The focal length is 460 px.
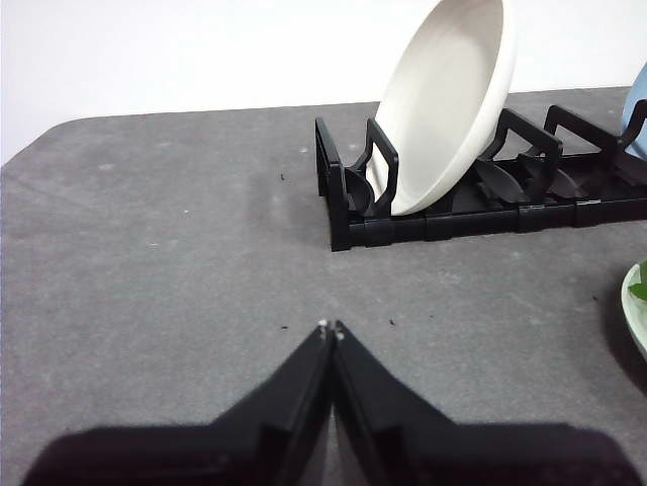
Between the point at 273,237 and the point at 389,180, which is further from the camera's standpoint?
the point at 273,237

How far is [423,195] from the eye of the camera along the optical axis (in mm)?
348

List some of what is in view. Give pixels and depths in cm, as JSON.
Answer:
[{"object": "cream plate", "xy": [445, 101], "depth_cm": 40.1}, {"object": "plate rack", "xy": [485, 193], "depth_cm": 43.9}]

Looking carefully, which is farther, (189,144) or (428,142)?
(189,144)

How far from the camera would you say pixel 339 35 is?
69.1 centimetres

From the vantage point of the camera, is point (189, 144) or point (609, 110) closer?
point (189, 144)

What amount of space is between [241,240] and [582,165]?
1.202 ft

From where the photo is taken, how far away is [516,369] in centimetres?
27.3

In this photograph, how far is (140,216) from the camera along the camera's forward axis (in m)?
0.44

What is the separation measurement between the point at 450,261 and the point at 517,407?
136mm

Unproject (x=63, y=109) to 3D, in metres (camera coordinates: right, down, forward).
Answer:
(-0.408, -0.204, 0.704)

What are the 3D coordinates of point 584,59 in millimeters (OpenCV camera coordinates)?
(422, -307, 767)

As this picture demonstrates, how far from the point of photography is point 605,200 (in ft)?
1.31

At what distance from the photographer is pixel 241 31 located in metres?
0.67

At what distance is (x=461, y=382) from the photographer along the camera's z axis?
265mm

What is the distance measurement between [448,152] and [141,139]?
17.21 inches

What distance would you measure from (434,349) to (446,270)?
3.35 inches

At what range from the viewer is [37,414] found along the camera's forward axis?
0.25 meters
